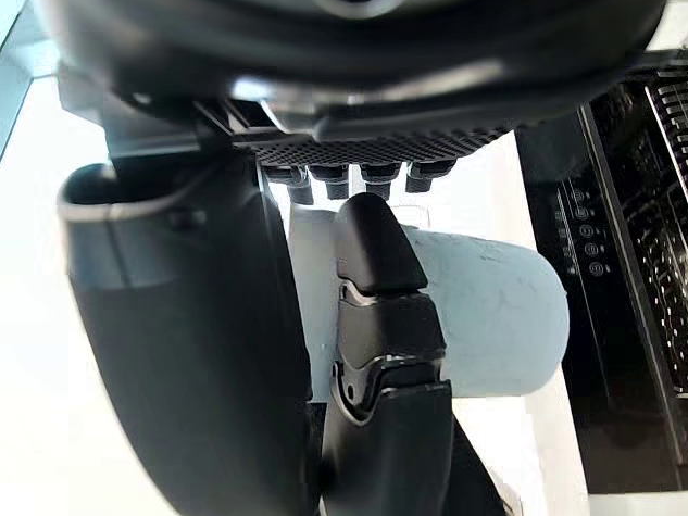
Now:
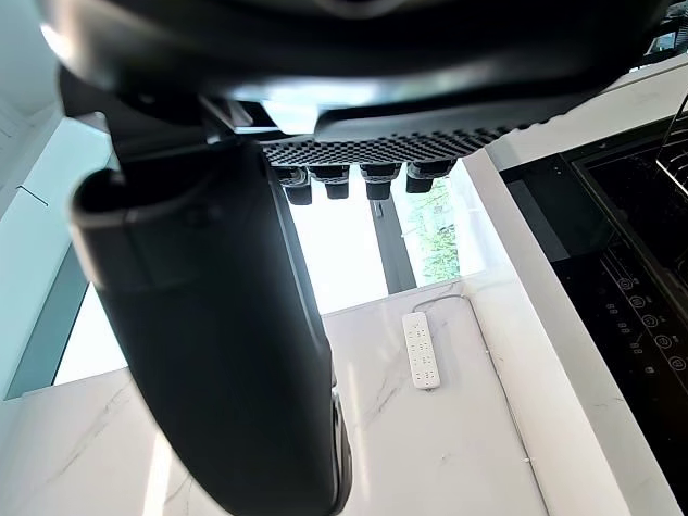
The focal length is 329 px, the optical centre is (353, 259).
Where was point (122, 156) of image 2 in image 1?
on the gripper
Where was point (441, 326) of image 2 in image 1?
hidden
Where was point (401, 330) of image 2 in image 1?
hidden
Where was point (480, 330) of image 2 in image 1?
hidden
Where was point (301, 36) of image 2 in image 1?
on the gripper
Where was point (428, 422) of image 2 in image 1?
hidden
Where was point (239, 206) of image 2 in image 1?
on the gripper
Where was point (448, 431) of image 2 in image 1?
hidden
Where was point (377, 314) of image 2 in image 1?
hidden
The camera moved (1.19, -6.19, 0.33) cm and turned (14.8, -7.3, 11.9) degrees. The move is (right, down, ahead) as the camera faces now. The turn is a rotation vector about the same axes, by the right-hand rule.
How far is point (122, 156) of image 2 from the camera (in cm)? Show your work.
In image 1: it moves with the camera, so can't triangulate
Estimated depth ≈ 5.0 cm
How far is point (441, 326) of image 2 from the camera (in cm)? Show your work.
In image 1: hidden, so can't triangulate
Estimated depth ≈ 97.0 cm
